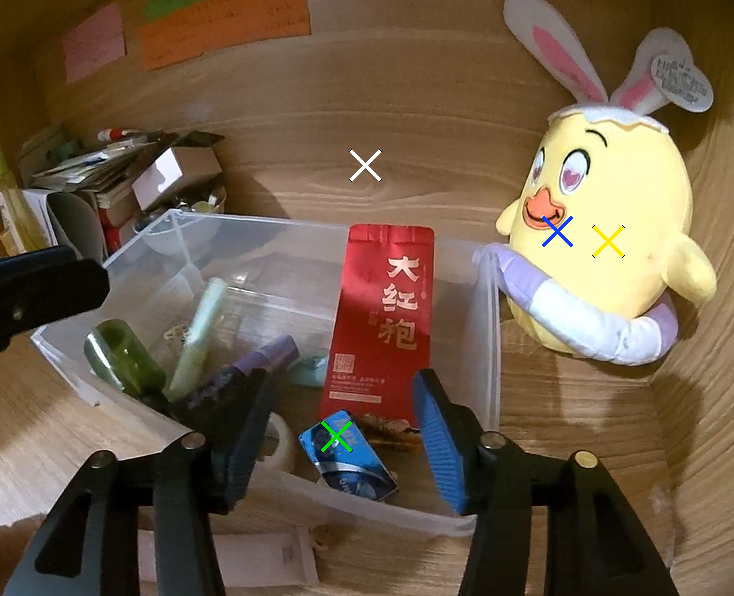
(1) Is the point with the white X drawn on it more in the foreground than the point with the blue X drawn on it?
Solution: no
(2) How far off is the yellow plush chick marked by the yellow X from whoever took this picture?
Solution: around 14.3cm
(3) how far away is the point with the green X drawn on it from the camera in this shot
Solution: around 14.9cm
